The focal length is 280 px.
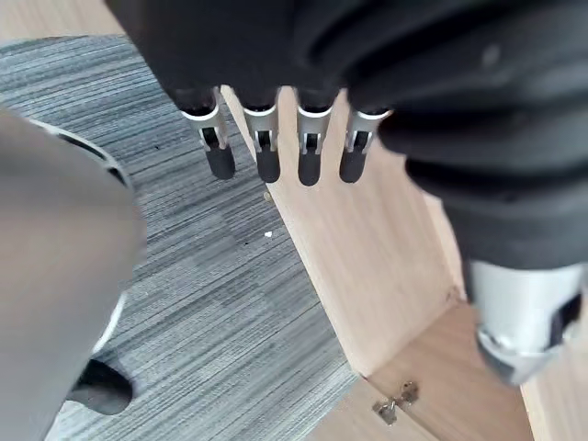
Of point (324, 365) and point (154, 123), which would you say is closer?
point (154, 123)

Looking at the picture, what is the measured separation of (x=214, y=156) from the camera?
0.14 m

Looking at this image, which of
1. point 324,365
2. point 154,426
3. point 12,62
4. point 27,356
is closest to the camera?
point 27,356

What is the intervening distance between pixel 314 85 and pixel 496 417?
61.9cm

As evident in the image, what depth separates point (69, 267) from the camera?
5.66 inches

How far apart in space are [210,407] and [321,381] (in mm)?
262

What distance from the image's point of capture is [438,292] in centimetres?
74.6

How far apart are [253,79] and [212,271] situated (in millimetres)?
559

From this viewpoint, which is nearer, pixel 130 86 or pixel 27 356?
pixel 27 356

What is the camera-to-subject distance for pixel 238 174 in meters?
0.60

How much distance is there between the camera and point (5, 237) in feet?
0.38

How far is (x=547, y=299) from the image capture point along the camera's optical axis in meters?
0.05

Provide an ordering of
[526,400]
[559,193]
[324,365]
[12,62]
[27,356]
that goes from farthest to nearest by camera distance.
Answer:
[324,365], [12,62], [526,400], [27,356], [559,193]

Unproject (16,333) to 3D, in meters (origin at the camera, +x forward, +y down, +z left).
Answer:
(0.118, 0.045, 0.123)

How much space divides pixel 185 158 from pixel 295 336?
464mm

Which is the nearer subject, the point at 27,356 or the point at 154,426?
the point at 27,356

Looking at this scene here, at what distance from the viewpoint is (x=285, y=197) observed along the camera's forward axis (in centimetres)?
57.9

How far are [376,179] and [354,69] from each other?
62.6 centimetres

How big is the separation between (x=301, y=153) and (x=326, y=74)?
0.312ft

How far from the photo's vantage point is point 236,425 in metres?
0.61

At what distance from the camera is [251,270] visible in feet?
2.02

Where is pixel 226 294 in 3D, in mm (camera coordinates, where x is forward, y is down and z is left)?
(595, 141, 164)

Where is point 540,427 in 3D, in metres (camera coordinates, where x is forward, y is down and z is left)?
(0.280, 0.202, -0.240)
